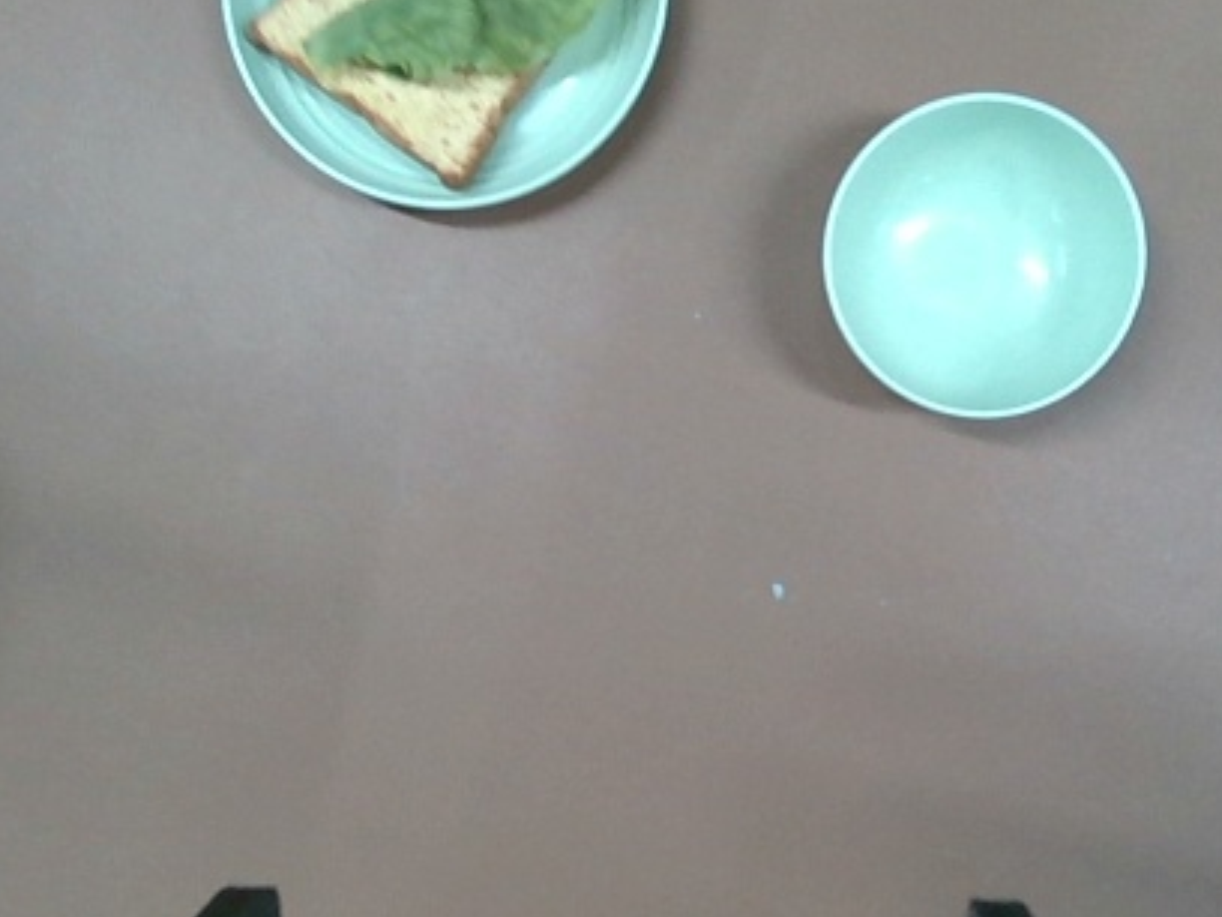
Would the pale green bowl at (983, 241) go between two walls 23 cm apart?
yes
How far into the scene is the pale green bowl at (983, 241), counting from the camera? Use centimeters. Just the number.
52.3
